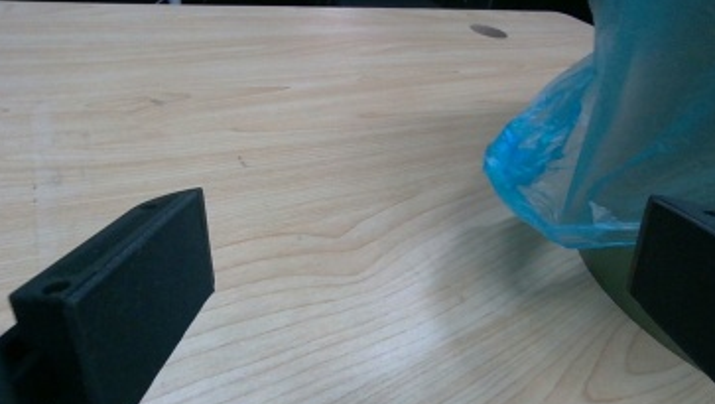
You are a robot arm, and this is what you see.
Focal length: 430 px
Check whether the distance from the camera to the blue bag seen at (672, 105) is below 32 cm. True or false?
True
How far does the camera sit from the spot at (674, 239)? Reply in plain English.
In this image, the depth of the spot at (674, 239) is roughly 7.6 cm.
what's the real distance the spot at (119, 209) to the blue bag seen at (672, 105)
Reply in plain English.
As the crow flies, the spot at (119, 209) to the blue bag seen at (672, 105) is 23.7 cm.
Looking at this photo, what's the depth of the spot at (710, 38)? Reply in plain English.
The estimated depth of the spot at (710, 38) from the camera is 11.7 cm.
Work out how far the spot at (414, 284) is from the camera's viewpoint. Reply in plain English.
In camera coordinates, the spot at (414, 284) has a depth of 19.9 cm.
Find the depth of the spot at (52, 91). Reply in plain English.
Along the camera's viewing axis, the spot at (52, 91) is 28.4 cm out.
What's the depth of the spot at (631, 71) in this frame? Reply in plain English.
Looking through the camera, the spot at (631, 71) is about 15.0 cm away.
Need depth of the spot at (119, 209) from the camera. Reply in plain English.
The spot at (119, 209) lies at roughly 21.1 cm from the camera.
